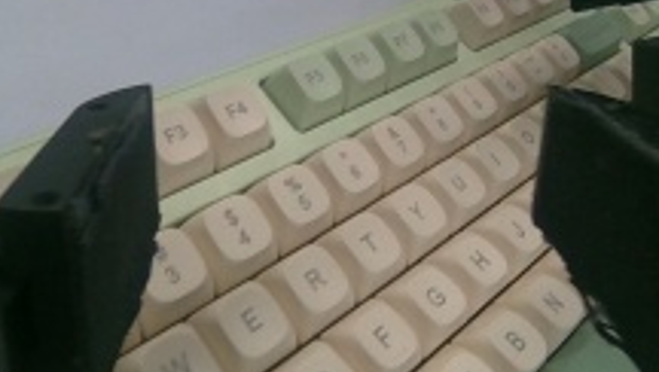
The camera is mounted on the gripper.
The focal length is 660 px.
Q1. How far is point column 163, row 89 from where the picture was taken? Use m. Reply in plain English.
A1. Seen from the camera, point column 163, row 89 lies at a depth of 0.214m.

Q2. distance point column 504, row 300 and point column 248, row 13
Use m. Reply in plain English.
A2. The actual distance between point column 504, row 300 and point column 248, row 13 is close to 0.145m.

Q3. What depth would a depth sensor at the camera report for point column 248, row 13? Use m. Reply in plain English.
A3. From where the picture was taken, point column 248, row 13 is about 0.252m away.

Q4. Can you tell how far point column 172, row 172 is from the camera? Use m. Reply in plain English.
A4. The estimated depth of point column 172, row 172 from the camera is 0.151m.

Q5. depth of point column 331, row 89
Use m. Reply in plain English.
A5. Point column 331, row 89 is at a depth of 0.183m.

Q6. What distance separates point column 163, row 89 from point column 132, row 346? Use m. Reply in plain English.
A6. The segment joining point column 163, row 89 and point column 132, row 346 has a length of 0.106m.

